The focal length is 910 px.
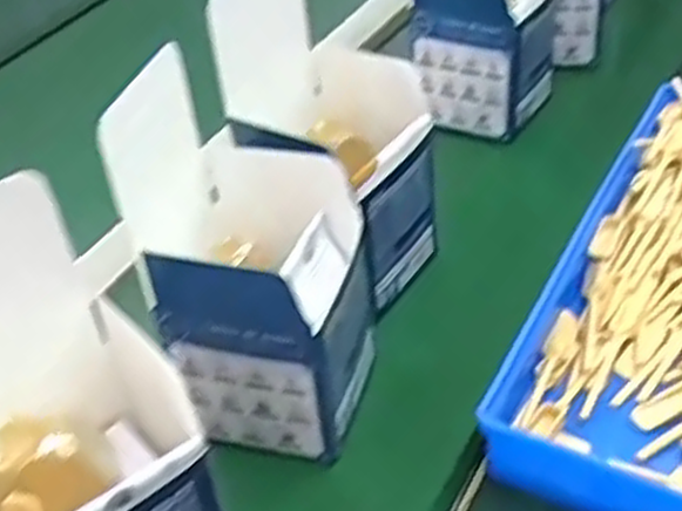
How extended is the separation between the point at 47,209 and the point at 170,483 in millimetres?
113

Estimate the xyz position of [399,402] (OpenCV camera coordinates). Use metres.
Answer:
(0.032, 0.080, 0.491)

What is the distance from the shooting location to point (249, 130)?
0.47m

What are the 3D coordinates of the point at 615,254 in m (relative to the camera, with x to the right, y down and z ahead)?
(0.148, 0.000, 0.493)

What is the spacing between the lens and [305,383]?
407mm

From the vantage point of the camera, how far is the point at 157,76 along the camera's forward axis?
0.40 metres

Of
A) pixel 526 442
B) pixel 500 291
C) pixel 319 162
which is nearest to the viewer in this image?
pixel 526 442

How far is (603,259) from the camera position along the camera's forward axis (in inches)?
19.38

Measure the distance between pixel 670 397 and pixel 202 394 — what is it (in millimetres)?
222

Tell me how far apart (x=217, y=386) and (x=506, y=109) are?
31.0 centimetres

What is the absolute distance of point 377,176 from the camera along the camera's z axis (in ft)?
1.55

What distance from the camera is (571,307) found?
1.579 ft

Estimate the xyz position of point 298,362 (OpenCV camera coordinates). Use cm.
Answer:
(-1.9, 4.7, 39.9)

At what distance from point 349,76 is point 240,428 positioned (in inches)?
8.22

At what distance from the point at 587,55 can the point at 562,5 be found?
0.05m

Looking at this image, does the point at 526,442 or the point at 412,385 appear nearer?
the point at 526,442

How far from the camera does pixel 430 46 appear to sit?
62.9 cm

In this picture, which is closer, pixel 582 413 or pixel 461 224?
pixel 582 413

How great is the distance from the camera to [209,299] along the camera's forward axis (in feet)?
1.27

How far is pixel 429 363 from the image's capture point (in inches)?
20.03

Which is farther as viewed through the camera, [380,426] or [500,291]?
[500,291]

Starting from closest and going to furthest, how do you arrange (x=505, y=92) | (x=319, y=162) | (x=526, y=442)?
(x=526, y=442) < (x=319, y=162) < (x=505, y=92)

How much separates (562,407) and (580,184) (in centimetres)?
31.0
